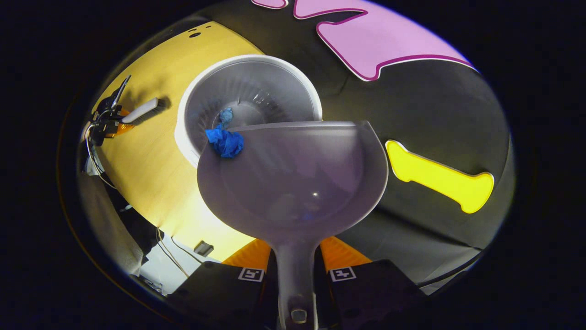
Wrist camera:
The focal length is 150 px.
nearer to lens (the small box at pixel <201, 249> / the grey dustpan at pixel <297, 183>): grey dustpan
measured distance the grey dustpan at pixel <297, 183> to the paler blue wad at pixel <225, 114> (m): 0.22
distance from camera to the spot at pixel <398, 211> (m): 0.48
